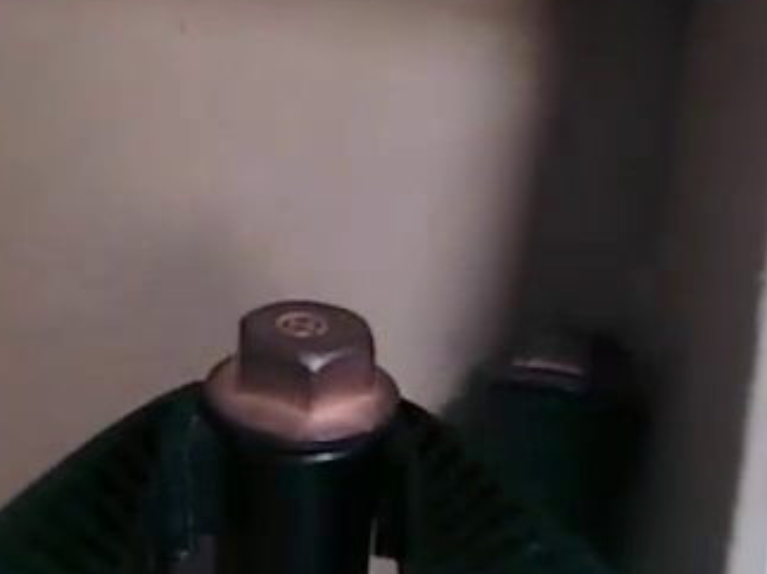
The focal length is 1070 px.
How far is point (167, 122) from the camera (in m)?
0.175
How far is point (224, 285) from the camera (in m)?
0.166
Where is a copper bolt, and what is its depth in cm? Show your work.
Pixel: (305, 383)
Endpoints: (212, 373), (385, 373)
Size in pixels = 385 − 212 = 173 px
Real size ≈ 2.0 cm
Depth = focal length × real size ÷ size in pixels = 1070 × 2.0 ÷ 173 = 12.4 cm
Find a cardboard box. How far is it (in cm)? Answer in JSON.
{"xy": [10, 43], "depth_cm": 18.2}
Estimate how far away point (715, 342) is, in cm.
12.2
